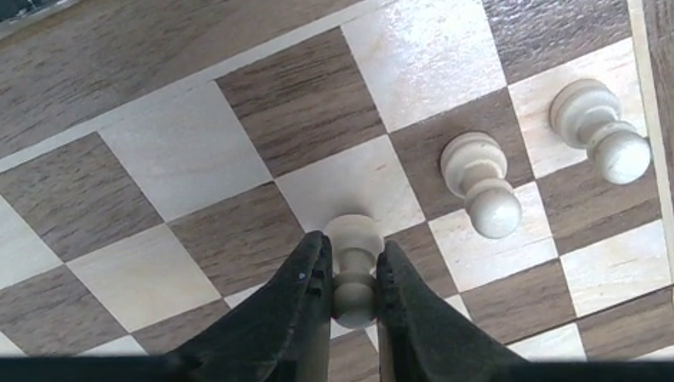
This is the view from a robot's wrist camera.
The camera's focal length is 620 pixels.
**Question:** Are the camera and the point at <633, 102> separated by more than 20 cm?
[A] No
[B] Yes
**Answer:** [A]

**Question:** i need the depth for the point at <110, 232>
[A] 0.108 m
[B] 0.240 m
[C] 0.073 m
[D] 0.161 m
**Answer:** [D]

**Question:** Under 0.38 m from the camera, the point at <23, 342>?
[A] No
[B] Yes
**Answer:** [B]

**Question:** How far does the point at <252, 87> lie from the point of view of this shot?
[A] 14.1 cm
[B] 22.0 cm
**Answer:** [A]

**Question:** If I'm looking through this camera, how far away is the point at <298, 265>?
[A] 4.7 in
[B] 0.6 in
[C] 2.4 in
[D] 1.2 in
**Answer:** [A]

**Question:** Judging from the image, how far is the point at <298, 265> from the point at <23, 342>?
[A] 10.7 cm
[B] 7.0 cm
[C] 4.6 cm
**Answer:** [A]

